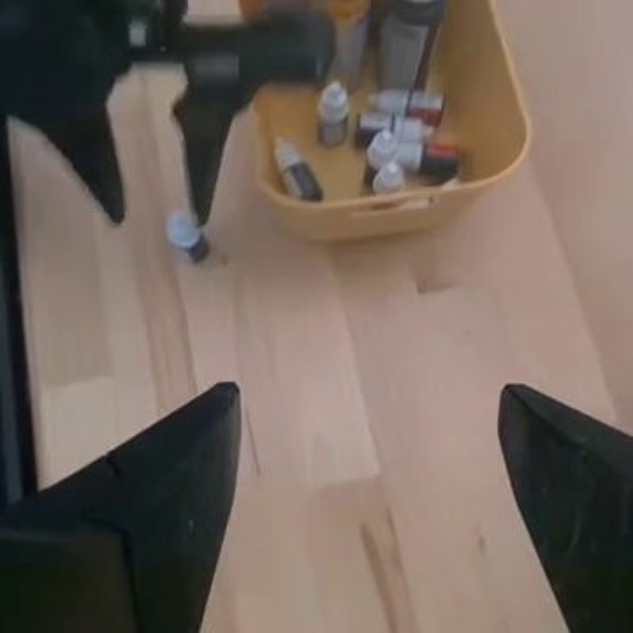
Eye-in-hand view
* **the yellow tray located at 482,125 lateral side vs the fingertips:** Right
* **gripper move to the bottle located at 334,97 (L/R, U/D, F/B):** Left: 0.01 m; up: 0.06 m; forward: 0.27 m
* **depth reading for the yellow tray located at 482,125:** 0.33 m
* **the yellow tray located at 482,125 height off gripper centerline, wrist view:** Up: 0.04 m
